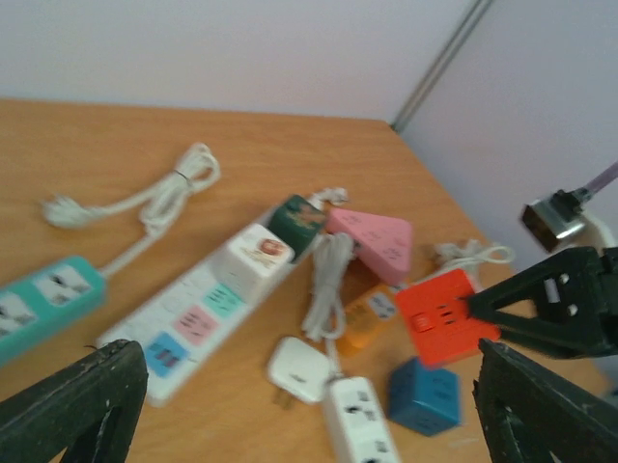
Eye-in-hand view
Q1. To approach the long white power strip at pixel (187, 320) from the side away from the green cube at pixel (296, 221), do I come in from the right or left, in the camera view?
A1. left

Q2. To drag the long white power strip toward the middle of the image, which side of it do you hold, right or left?
A2. right

Q3. If the image is covered over from the bottom upward, is the long white power strip hidden before the green cube at pixel (296, 221)?
A3. yes

Q4. If I nudge the white cube at pixel (254, 258) horizontally to decrease its separation from the gripper, does it move right or left?
A4. right

